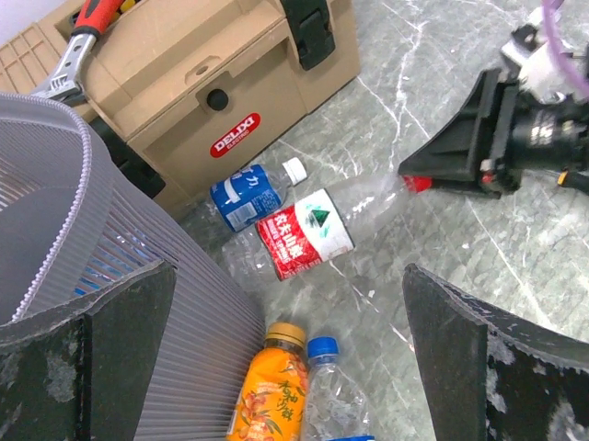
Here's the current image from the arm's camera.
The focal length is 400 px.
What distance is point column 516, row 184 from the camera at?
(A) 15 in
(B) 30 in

A

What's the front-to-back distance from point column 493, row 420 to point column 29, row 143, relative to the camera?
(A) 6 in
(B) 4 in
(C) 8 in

C

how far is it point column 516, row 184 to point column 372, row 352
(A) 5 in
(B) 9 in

B

